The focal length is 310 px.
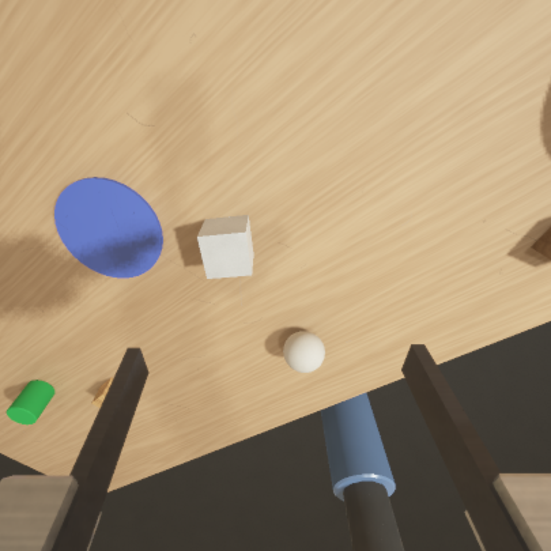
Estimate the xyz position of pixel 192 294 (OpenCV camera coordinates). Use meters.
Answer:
(-0.080, 0.019, 0.287)

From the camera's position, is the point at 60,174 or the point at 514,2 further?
the point at 60,174

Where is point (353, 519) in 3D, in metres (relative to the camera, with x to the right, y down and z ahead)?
(0.101, 0.329, 0.401)

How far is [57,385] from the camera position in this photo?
348 millimetres

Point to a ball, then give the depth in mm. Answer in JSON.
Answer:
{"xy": [304, 351], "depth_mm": 281}

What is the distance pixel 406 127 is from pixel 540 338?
69.20 inches

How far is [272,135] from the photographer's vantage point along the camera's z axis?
22.4 cm

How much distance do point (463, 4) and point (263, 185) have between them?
147 mm

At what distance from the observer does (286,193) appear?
24.4 cm

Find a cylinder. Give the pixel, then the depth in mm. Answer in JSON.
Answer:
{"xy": [30, 402], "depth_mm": 319}

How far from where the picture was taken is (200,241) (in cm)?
22.3

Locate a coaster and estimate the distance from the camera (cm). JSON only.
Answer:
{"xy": [109, 227], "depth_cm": 24.8}

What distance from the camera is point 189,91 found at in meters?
0.209

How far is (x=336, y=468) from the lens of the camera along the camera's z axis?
0.452 meters

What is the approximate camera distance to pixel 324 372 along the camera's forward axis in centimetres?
34.3

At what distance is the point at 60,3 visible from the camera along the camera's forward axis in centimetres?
18.5

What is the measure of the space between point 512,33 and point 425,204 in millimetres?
101

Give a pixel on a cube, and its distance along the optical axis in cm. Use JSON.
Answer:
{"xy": [226, 246], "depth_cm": 22.6}

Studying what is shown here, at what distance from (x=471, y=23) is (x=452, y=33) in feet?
0.033

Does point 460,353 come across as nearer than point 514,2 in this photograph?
No
